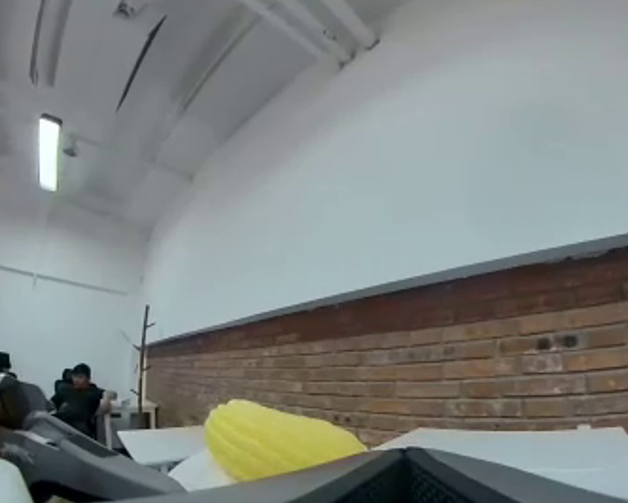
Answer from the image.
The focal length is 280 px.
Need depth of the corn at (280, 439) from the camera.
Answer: 0.16 meters
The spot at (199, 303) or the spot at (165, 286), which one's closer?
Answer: the spot at (199, 303)
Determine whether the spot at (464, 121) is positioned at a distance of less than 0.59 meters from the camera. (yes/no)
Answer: no
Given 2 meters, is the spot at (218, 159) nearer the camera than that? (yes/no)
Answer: no
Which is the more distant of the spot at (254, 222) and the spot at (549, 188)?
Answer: the spot at (254, 222)
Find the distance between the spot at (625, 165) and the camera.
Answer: 0.43 meters
